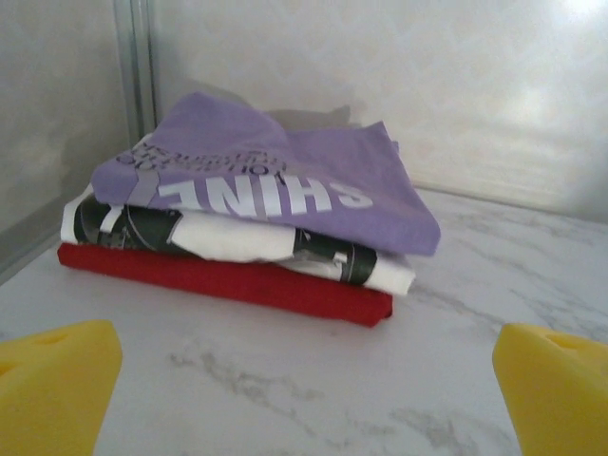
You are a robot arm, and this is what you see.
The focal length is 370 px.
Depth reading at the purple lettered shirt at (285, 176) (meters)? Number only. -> 0.260
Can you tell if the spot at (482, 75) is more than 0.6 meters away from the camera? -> no
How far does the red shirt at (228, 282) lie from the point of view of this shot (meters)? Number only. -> 0.269
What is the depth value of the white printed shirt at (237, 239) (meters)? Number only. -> 0.251
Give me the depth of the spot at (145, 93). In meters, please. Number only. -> 0.492
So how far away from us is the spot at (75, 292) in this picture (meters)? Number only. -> 0.269
